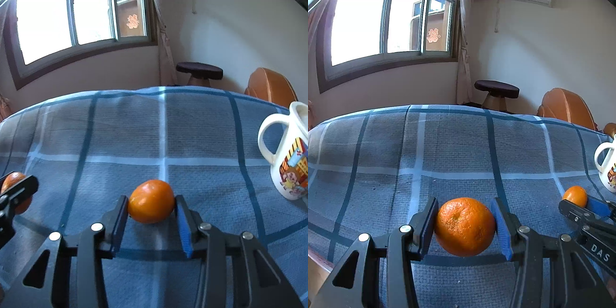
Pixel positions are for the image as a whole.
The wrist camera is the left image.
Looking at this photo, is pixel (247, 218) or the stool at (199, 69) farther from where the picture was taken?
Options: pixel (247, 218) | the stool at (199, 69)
the stool at (199, 69)
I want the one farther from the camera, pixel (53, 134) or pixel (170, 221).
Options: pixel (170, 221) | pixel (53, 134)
pixel (53, 134)
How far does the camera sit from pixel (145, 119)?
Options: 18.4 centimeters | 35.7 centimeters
18.4 centimeters
